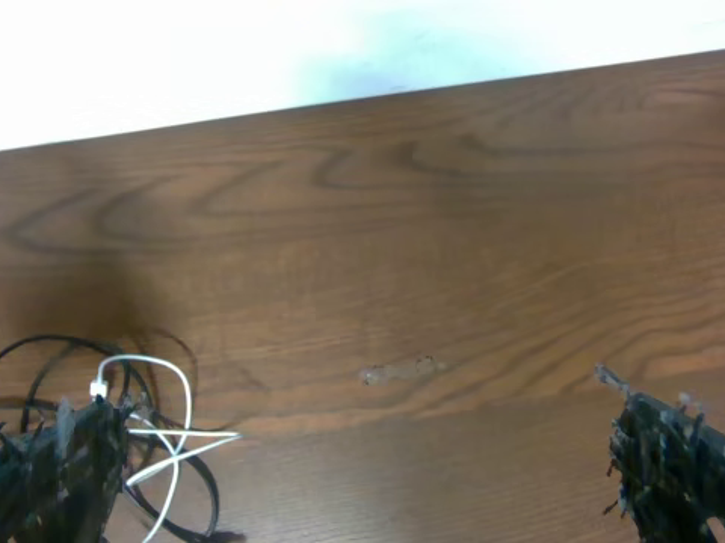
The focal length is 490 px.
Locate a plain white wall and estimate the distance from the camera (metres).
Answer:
(333, 44), 0.474 metres

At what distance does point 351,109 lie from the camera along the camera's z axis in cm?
55.3

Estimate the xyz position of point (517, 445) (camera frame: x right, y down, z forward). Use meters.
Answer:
(0.141, 0.160, 0.448)

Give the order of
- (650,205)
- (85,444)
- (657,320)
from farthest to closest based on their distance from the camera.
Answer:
(650,205) → (657,320) → (85,444)

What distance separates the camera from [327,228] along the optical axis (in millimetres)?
512

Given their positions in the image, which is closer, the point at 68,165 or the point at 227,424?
the point at 227,424

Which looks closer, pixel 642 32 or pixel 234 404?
pixel 234 404

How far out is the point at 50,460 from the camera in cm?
7.7

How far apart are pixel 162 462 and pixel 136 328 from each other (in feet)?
0.43

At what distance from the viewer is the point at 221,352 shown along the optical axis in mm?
475

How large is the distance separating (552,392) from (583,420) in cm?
3.6

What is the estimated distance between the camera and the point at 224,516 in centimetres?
43.3

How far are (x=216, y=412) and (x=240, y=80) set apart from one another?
332 mm

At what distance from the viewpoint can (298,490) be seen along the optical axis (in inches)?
17.28

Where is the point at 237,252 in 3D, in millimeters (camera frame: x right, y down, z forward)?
(-129, -19, 505)

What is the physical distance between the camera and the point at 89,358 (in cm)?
47.4

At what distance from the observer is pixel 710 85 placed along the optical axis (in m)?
0.56

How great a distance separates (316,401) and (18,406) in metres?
0.28
